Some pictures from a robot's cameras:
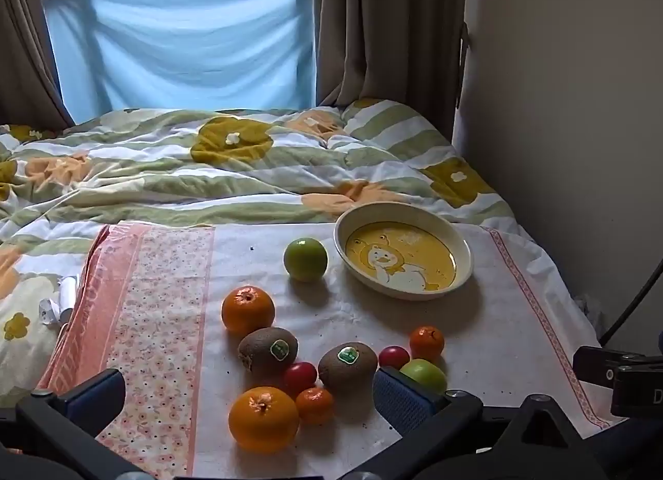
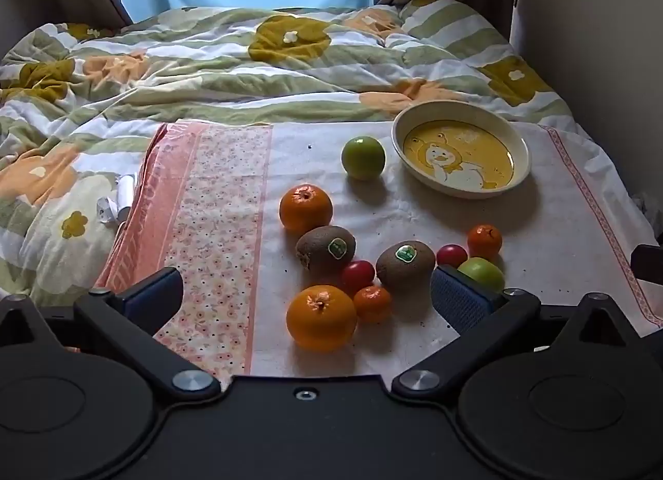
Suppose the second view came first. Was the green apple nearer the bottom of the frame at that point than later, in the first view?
No
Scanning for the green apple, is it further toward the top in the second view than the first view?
Yes
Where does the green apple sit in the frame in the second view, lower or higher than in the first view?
Higher
